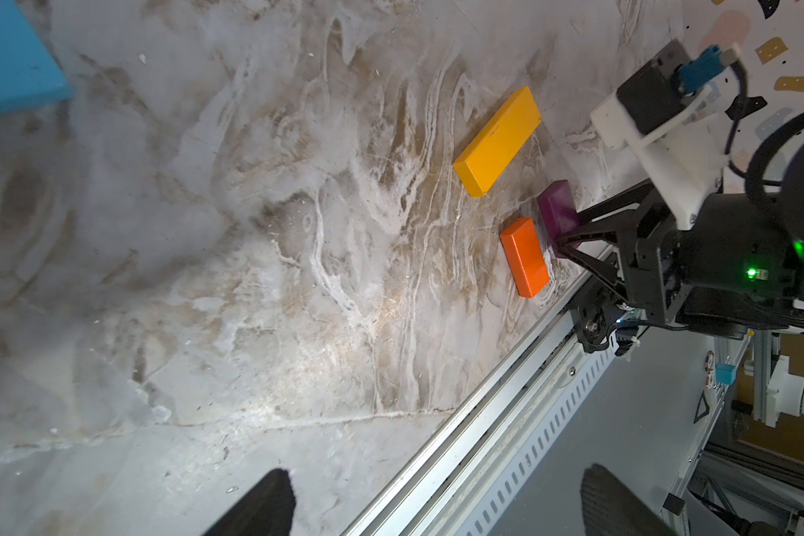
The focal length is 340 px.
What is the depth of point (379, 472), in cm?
24.3
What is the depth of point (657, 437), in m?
0.555
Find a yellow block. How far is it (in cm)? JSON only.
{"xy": [492, 149], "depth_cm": 25.4}
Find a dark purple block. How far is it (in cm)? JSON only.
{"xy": [556, 204], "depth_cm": 29.3}
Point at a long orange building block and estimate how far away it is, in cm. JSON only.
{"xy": [519, 237], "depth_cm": 28.4}
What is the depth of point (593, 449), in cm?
43.1
